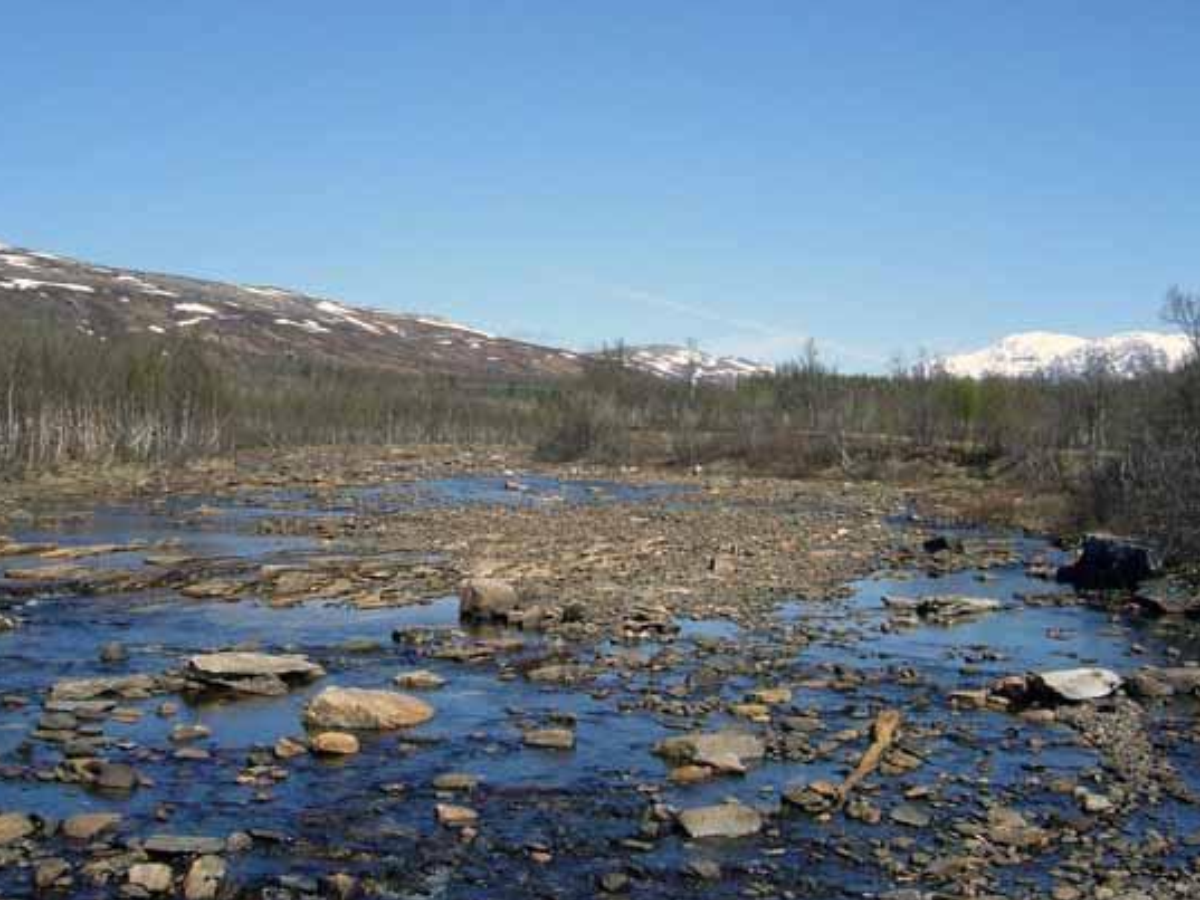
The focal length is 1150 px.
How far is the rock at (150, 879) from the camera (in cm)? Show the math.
Edge pixels: (126, 877), (174, 877)
Actual span ≈ 35.7 cm
Span in the image = 174 − 126 = 48 px
Distance = focal length × actual span / span in the image = 1150 × 35.7 / 48 = 855.3 cm
